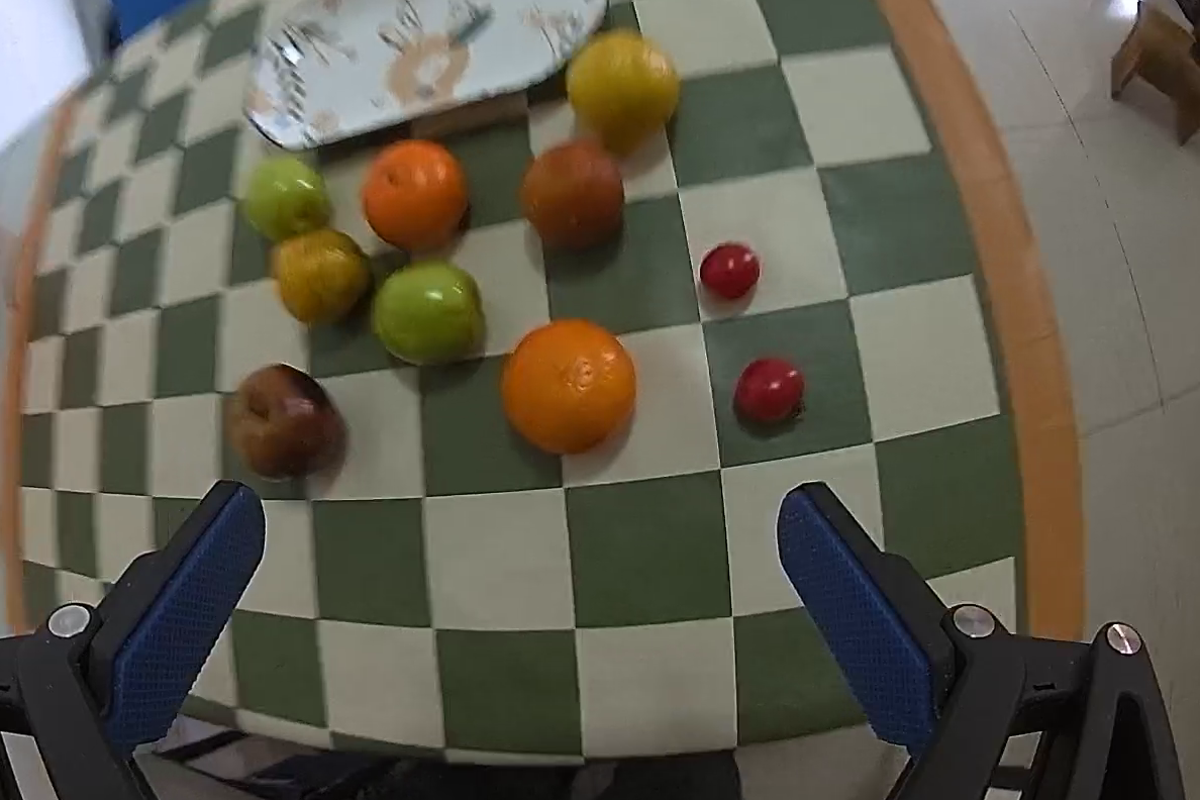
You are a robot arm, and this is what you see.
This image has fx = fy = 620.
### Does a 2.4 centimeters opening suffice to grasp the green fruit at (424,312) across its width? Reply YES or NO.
NO

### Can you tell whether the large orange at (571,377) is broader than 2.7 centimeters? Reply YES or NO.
YES

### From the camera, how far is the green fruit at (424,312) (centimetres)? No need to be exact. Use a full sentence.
In this image, the depth of the green fruit at (424,312) is roughly 31 centimeters.

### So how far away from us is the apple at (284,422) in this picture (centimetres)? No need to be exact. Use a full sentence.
From the lens, the apple at (284,422) is about 31 centimeters away.

